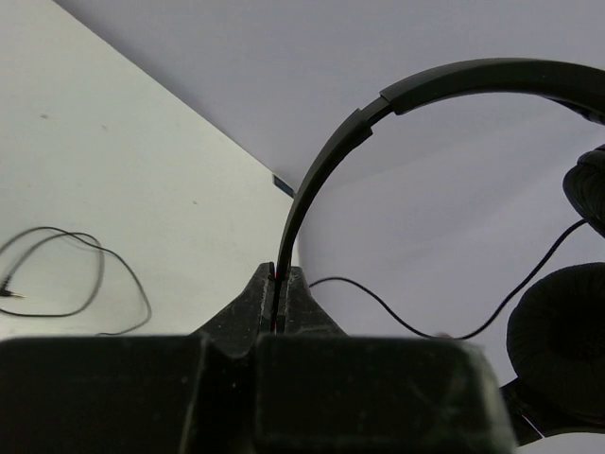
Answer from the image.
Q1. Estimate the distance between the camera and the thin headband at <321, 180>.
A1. I'd say 11.1 cm.

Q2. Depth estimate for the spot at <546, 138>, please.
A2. Roughly 85.2 cm from the viewpoint.

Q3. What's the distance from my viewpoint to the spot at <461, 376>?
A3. The depth is 3.2 cm.

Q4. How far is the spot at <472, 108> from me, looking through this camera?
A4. Approximately 83.9 cm.

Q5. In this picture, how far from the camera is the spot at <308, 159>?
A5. The camera is 99.4 cm from the spot at <308, 159>.

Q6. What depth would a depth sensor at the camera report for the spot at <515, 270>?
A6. About 80.6 cm from the camera.

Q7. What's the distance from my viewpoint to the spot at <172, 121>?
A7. The spot at <172, 121> sits about 72.9 cm away.

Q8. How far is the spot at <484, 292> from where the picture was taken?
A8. Somewhere near 82.5 cm.

